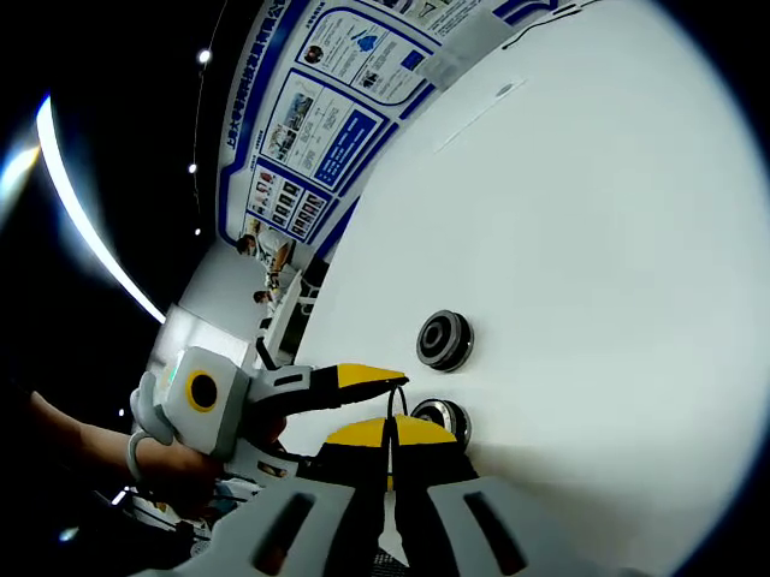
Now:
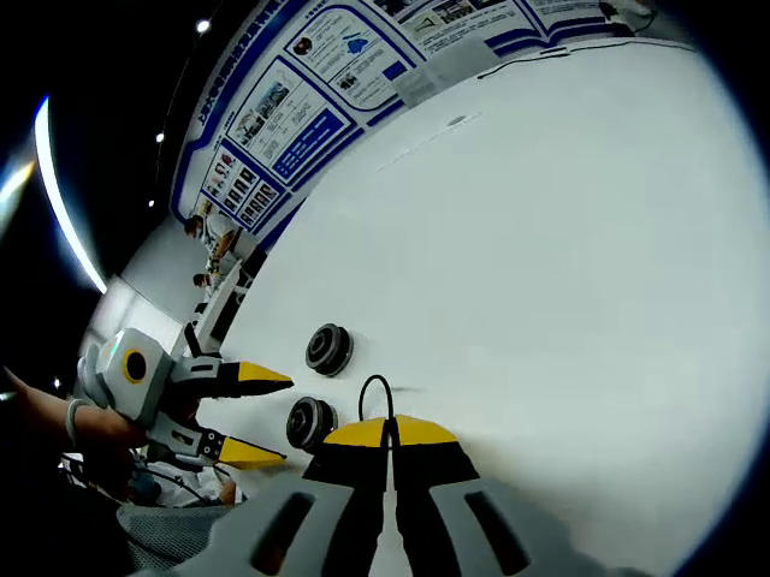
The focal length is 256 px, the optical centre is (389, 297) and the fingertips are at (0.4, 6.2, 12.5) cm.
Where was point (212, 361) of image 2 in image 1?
[300, 370]
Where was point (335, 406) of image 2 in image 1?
[464, 407]
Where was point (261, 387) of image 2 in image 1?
[369, 390]
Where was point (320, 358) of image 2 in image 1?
[440, 352]
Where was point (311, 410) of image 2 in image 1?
[440, 414]
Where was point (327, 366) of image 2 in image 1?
[449, 360]
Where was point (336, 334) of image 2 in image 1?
[454, 322]
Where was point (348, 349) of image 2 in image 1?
[469, 337]
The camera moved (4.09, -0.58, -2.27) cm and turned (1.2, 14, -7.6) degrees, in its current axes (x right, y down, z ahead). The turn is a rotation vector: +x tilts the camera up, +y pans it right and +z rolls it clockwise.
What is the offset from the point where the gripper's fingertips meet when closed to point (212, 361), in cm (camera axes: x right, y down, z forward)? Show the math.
Same point in image 1: (300, 370)
Lens distortion: too large to triangulate
Estimated depth ~ 18.4 cm
Right of the camera ~ -15.9 cm
Down from the camera ~ 5.8 cm
Offset = (right, down, depth) - fingertips = (-15.9, 5.8, 18.4) - (0.4, 6.2, 12.5) = (-16.3, -0.4, 5.9) cm
Between the fingers? no
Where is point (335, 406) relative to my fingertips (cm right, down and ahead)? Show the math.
Same point in image 1: (464, 407)
Lens distortion: too large to triangulate
Estimated depth ~ 17.5 cm
Right of the camera ~ -4.1 cm
Down from the camera ~ 8.2 cm
Offset = (right, down, depth) - fingertips = (-4.1, 8.2, 17.5) - (0.4, 6.2, 12.5) = (-4.5, 2.0, 5.0) cm
Between the fingers? no
